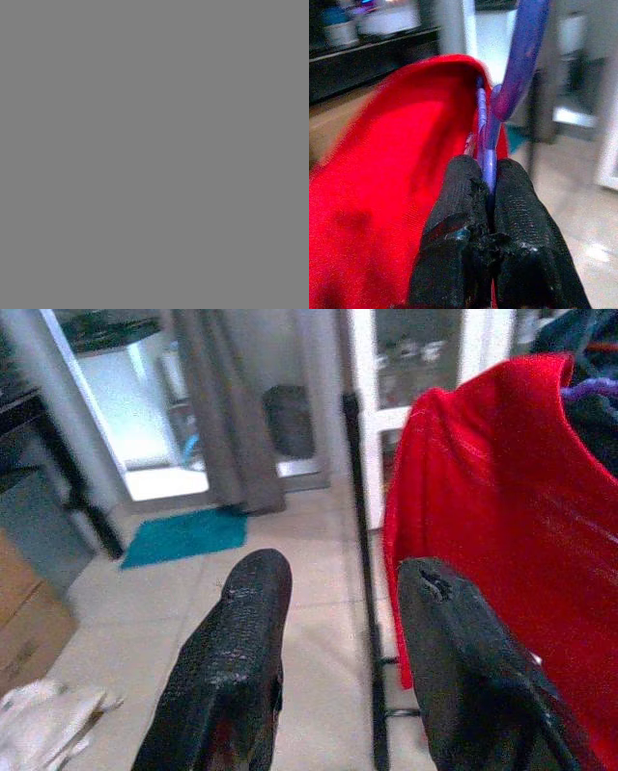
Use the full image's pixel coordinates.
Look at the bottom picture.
nearer the camera, the point at x=376, y=335 or the point at x=434, y=623: The point at x=434, y=623
the point at x=462, y=329 to the point at x=491, y=611 depth separation: 0.94 m
point-to-point distance the point at x=434, y=623–the point at x=252, y=686: 0.04 m
real distance the point at x=462, y=329 to the point at x=376, y=335: 0.22 m
